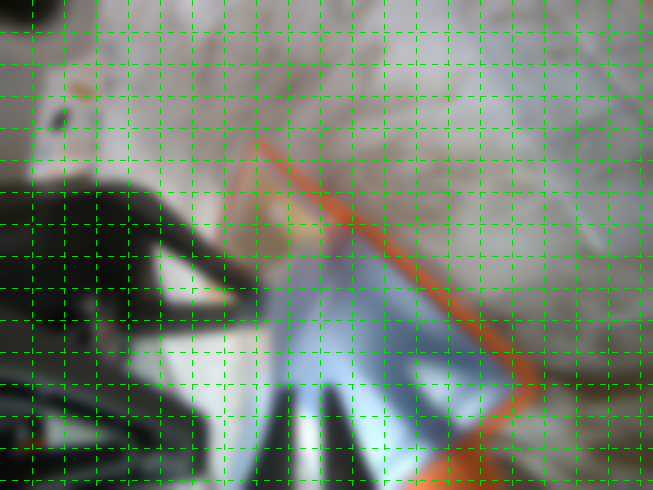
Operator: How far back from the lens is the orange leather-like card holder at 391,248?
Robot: Its depth is about 0.117m.
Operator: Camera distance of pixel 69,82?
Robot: Roughly 0.452m from the viewpoint.
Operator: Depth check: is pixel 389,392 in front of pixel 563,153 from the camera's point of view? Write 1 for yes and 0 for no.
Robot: 0
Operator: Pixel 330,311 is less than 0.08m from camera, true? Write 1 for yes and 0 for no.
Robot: 0
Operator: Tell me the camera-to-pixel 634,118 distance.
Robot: Estimated at 0.080m.
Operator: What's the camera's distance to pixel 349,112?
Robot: About 0.138m.
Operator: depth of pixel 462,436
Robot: Maybe 0.096m.
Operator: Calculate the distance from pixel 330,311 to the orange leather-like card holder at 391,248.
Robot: About 0.039m.
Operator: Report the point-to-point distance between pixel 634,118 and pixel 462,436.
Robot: roughly 0.100m
